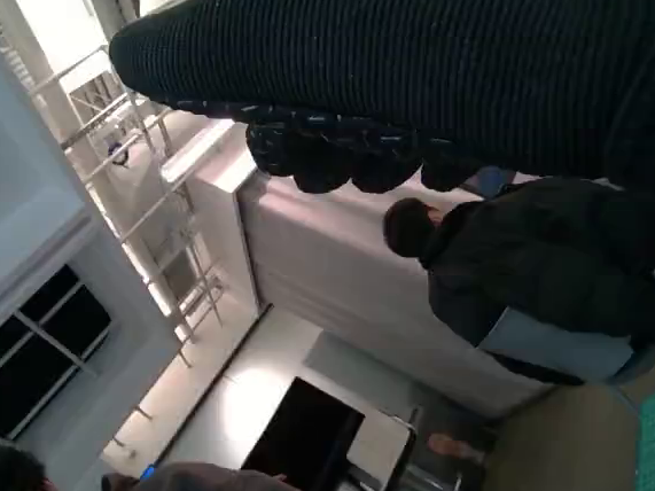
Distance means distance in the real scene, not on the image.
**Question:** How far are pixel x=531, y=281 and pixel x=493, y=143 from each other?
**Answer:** 0.785 m

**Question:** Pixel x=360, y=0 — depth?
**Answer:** 0.062 m

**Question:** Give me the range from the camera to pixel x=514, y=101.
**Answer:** 0.058 m

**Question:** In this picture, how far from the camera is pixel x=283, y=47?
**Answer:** 0.067 m

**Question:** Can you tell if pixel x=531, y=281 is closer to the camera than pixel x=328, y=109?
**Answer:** Nope

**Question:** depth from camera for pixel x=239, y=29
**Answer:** 0.070 m

